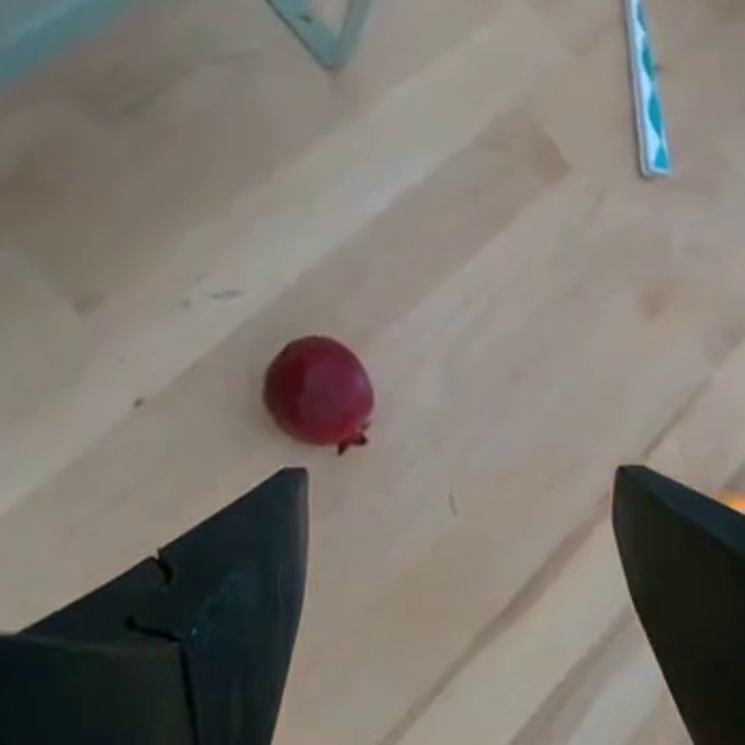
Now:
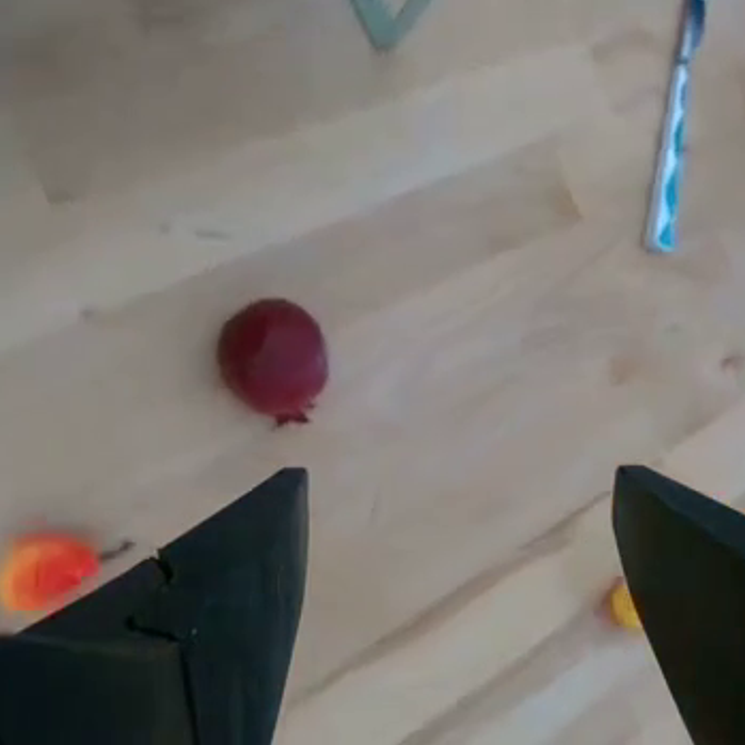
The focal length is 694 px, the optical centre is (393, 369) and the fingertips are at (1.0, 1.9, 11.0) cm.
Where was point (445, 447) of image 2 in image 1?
[501, 427]
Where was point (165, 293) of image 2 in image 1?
[203, 362]
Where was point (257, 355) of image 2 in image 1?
[302, 394]
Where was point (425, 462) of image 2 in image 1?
[486, 446]
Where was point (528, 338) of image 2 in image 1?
[551, 300]
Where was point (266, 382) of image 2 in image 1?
[318, 416]
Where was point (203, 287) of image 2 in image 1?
[235, 346]
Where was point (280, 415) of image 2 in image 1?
[340, 442]
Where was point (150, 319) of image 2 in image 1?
[196, 390]
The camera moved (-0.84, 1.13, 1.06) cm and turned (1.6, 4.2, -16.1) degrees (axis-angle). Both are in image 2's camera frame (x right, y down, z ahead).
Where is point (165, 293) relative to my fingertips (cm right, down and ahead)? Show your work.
In image 1: (203, 362)
Lens distortion: small
Corrected for the turn = (203, 362) rotated by (-1.6, -4.2, 16.1) degrees = (155, 320)
Disparity in y = 320 - 293 = 27 px
Pixels from centre = 320 - 369 = -49 px
Depth = (focal length * move down - pixels from centre * move ahead) / disparity = (694 * 1.13 - (-49) * 1.06) / 27 = (784.22 - (-51.94)) / 27 = 836.16 / 27 = 31.0 cm
Right of the camera = (x - centre x) * depth / focal length = (165 - 393) * 31.0 / 694 = -10.2 cm
Down from the camera = (y - centre y) * depth / focal length = (293 - 369) * 31.0 / 694 = -3.4 cm
Offset = (right, down, depth) - fingertips = (-10.2, -3.4, 31.0) - (1.0, 1.9, 11.0) = (-11.2, -5.3, 20.0) cm
Between the fingers? no
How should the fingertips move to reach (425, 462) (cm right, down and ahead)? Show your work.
In image 1: (486, 446)
Lens distortion: small
Corrected for the turn = (486, 446) rotated by (-1.6, -4.2, 16.1) degrees = (408, 481)
Disparity in y = 481 - 462 = 19 px
Pixels from centre = 481 - 369 = 112 px
Depth = (focal length * move down - pixels from centre * move ahead) / disparity = (694 * 1.13 - 112 * 1.06) / 19 = (784.22 - 118.72) / 19 = 665.5 / 19 = 35.0 cm
Right of the camera = (x - centre x) * depth / focal length = (425 - 393) * 35.0 / 694 = 1.6 cm
Down from the camera = (y - centre y) * depth / focal length = (462 - 369) * 35.0 / 694 = 4.7 cm
Offset = (right, down, depth) - fingertips = (1.6, 4.7, 35.0) - (1.0, 1.9, 11.0) = (0.6, 2.8, 24.0) cm
Between the fingers? no
